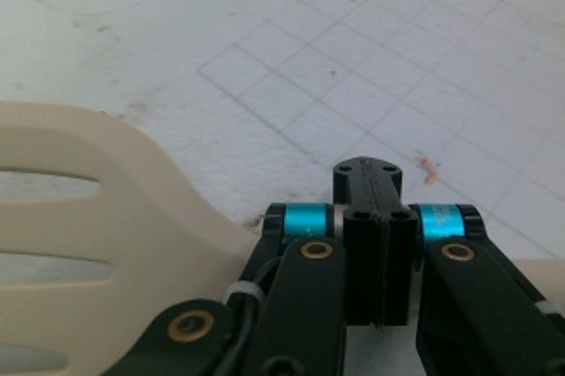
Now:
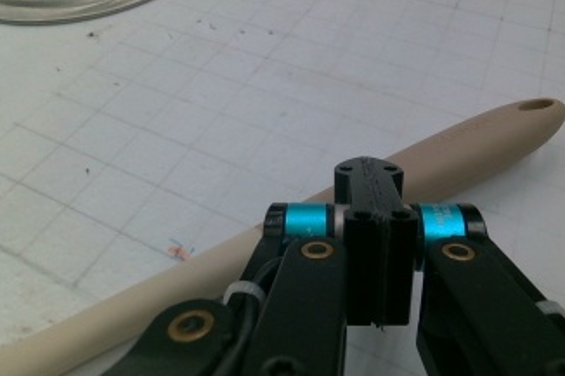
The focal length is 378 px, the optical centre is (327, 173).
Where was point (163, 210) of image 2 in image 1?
[407, 123]
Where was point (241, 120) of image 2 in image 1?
[479, 56]
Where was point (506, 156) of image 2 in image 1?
out of view
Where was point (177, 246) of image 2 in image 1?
[423, 158]
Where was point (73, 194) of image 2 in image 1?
[322, 91]
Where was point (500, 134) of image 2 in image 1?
out of view
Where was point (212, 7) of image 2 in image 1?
out of view
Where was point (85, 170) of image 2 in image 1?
[331, 72]
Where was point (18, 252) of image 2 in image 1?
[279, 129]
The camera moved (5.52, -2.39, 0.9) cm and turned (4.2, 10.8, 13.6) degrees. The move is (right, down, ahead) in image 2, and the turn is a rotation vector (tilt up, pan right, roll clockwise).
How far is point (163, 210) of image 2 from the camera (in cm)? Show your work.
Match in image 1: (407, 123)
Lens distortion: small
Corrected for the turn = (407, 123) rotated by (-4.2, -10.8, -13.6) degrees = (325, 143)
Disparity in x = 325 − 163 = 162 px
Pixels from centre = 325 − 327 = -2 px
Depth = (focal length × move right − pixels from centre × move ahead) / disparity = (378 × 5.52 − (-2) × 0.9) / 162 = (2086.56 − (-1.8)) / 162 = 2088.36 / 162 = 12.9 cm
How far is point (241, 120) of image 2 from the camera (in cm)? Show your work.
Match in image 1: (479, 56)
Lens distortion: small
Corrected for the turn = (479, 56) rotated by (-4.2, -10.8, -13.6) degrees = (374, 68)
Disparity in x = 374 − 241 = 133 px
Pixels from centre = 374 − 327 = 47 px
Depth = (focal length × move right − pixels from centre × move ahead) / disparity = (378 × 5.52 − 47 × 0.9) / 133 = (2086.56 − 42.3) / 133 = 2044.26 / 133 = 15.4 cm
